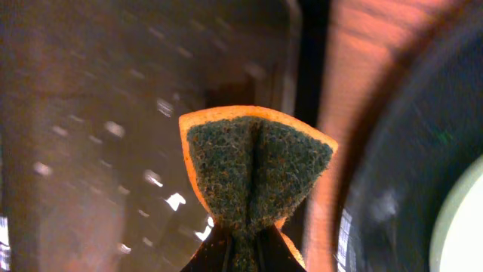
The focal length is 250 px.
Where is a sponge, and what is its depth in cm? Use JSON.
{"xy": [259, 155], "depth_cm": 8.4}
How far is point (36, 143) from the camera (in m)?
0.14
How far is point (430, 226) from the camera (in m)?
0.17
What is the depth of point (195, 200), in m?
0.16
